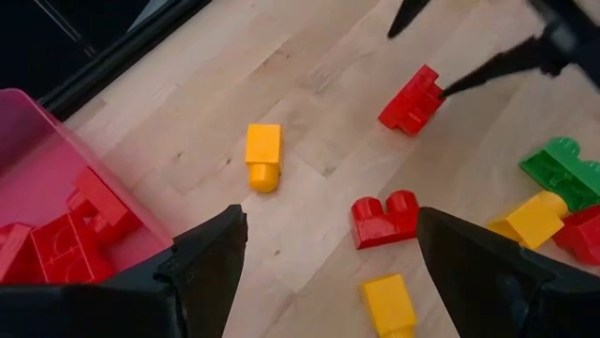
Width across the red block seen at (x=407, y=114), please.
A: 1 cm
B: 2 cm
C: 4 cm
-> C
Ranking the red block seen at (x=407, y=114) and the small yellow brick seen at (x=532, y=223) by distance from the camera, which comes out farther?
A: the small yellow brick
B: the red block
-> B
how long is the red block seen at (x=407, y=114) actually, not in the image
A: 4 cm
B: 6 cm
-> B
